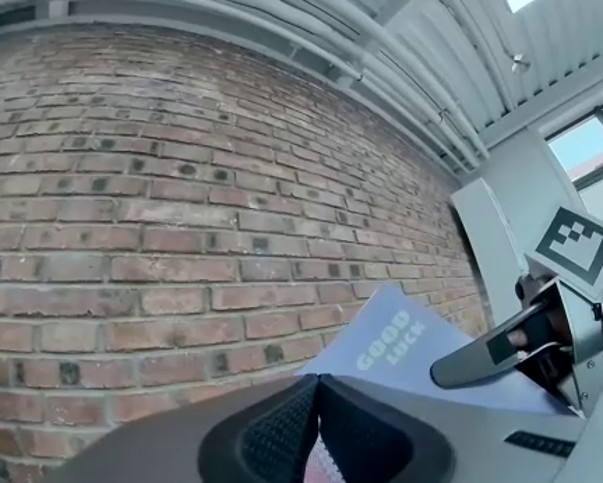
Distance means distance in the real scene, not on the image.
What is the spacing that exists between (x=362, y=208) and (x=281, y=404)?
2.409ft

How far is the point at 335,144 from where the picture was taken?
0.85 meters

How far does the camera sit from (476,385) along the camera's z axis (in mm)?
110

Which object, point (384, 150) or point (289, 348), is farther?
point (384, 150)

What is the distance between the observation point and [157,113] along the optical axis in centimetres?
48.4

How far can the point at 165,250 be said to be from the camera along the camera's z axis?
0.36m

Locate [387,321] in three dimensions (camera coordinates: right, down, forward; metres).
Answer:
(0.095, 0.088, 0.211)

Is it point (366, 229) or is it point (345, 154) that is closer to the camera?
point (366, 229)

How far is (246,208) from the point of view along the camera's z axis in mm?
496

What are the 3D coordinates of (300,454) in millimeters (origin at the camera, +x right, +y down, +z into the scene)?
(-2, 99, 69)

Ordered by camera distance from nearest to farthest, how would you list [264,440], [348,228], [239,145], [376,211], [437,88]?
[264,440]
[239,145]
[348,228]
[376,211]
[437,88]

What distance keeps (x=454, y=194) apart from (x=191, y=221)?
1675mm

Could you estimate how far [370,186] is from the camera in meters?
0.85

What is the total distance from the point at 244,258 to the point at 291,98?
0.79 meters

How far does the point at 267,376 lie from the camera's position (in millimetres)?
350

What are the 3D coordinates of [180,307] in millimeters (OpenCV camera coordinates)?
(-215, 112, 335)

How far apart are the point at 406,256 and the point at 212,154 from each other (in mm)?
750

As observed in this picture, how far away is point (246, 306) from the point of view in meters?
0.39

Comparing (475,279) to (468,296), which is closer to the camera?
(468,296)

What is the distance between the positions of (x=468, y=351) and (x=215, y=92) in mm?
888

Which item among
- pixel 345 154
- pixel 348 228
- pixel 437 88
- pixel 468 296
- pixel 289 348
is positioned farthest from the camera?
pixel 437 88

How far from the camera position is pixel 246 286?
0.41m

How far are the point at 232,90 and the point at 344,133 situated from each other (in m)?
0.52
